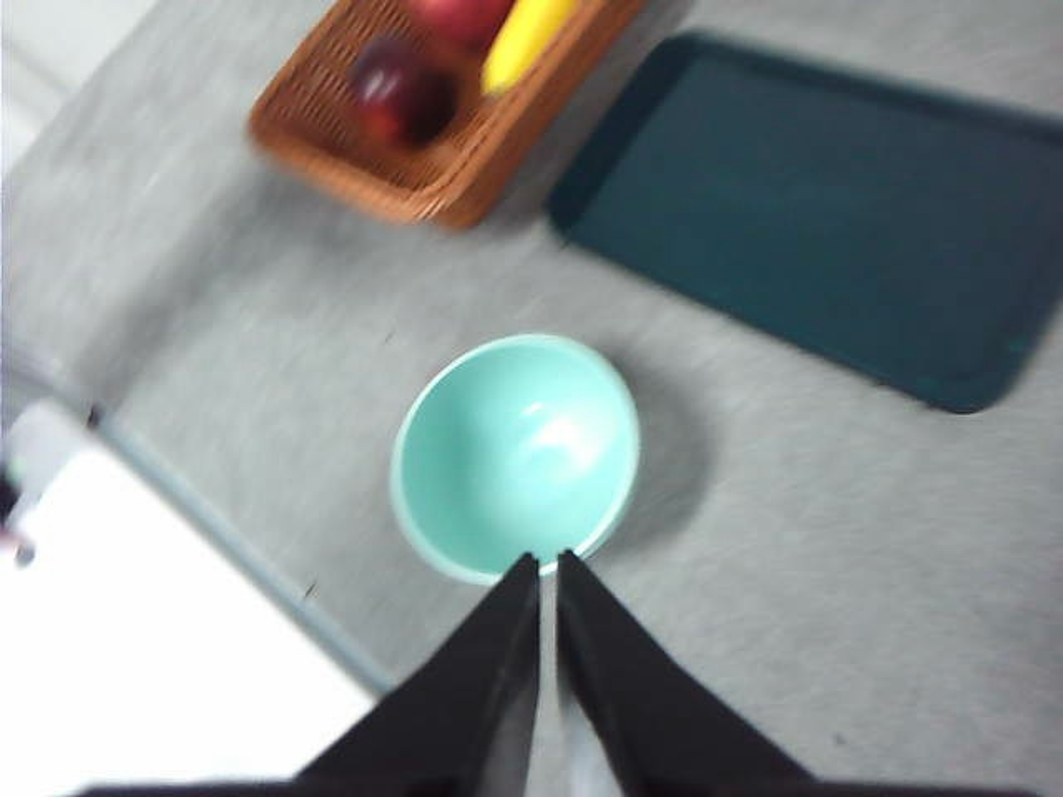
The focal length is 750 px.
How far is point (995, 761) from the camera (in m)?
0.28
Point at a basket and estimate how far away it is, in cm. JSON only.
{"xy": [449, 181], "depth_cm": 41.7}
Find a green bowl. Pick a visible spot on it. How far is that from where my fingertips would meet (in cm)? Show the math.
Where the fingertips would meet: at (550, 576), depth ≈ 12.3 cm
Green bowl: at (515, 460), depth ≈ 40.0 cm
Ahead = object depth − fingertip depth = 40.0 − 12.3 = 27.7 cm
Right of the fingertips ≈ -1.7 cm
Down from the fingertips ≈ 0.5 cm
Total distance = √(ahead² + right² + down²) = √(27.7² + (-1.7)² + 0.5²) = 27.8 cm
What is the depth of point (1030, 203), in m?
0.36
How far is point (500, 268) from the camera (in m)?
0.46
